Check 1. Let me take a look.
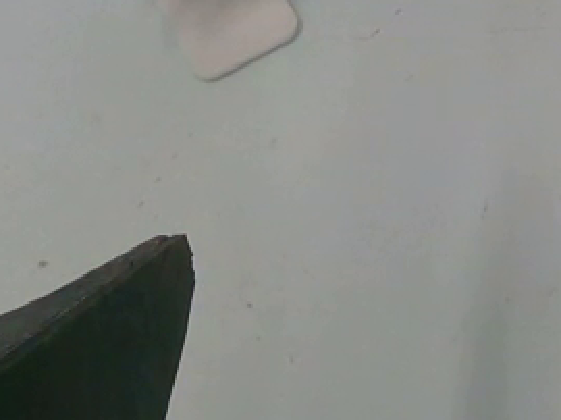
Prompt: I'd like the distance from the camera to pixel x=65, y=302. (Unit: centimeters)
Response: 11.6 cm

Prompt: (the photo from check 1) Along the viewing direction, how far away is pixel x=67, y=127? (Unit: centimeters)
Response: 48.0 cm

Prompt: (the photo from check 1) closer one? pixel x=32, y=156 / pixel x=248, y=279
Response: Pixel x=248, y=279

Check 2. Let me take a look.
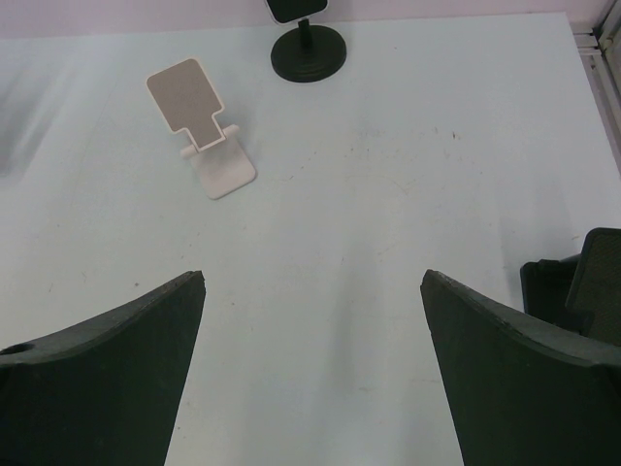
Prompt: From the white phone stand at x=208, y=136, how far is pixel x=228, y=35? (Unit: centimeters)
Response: 29.1 cm

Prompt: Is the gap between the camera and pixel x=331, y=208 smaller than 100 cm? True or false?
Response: True

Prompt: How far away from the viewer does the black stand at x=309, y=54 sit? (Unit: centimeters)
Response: 54.3 cm

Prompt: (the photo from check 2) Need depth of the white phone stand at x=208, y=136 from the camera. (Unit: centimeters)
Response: 41.2 cm

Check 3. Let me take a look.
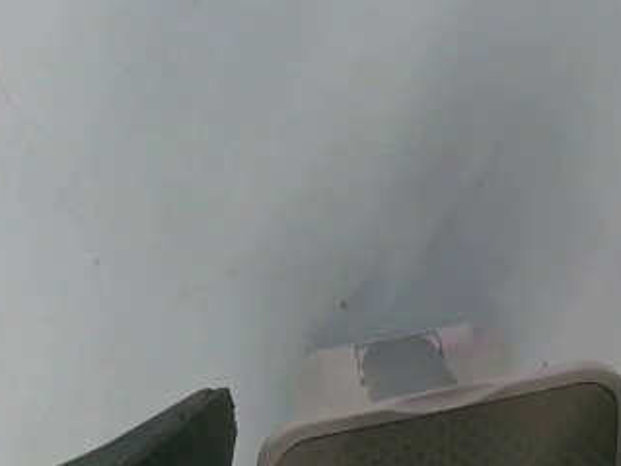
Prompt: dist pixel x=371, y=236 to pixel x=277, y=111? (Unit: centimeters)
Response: 4.9 cm

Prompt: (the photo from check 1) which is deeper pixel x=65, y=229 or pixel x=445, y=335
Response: Pixel x=65, y=229

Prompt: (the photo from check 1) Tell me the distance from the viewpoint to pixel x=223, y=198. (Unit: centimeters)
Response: 43.3 cm

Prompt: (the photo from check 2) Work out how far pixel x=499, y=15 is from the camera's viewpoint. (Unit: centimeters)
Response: 55.1 cm

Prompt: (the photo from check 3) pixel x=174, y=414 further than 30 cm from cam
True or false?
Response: False

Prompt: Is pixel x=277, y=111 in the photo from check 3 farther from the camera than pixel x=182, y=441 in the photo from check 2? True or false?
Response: False

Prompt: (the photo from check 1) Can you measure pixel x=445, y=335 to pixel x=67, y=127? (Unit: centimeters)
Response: 24.5 cm

